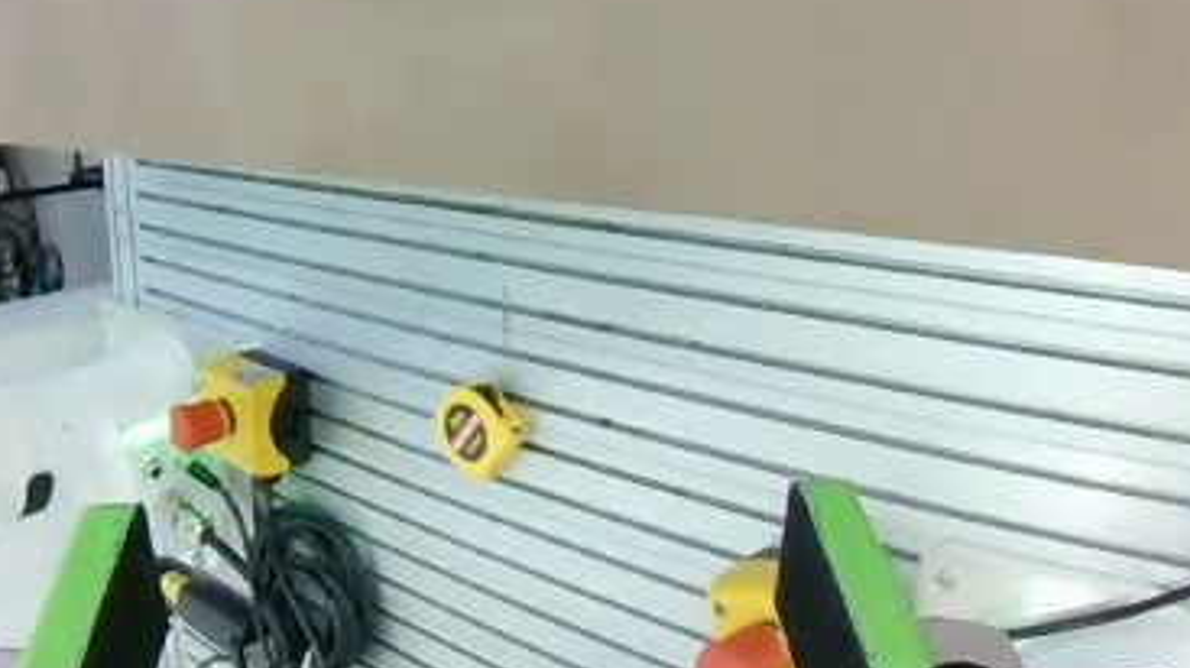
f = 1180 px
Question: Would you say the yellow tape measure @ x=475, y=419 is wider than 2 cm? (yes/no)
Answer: Yes.

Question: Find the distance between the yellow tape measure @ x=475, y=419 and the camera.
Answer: Roughly 29.6 in.

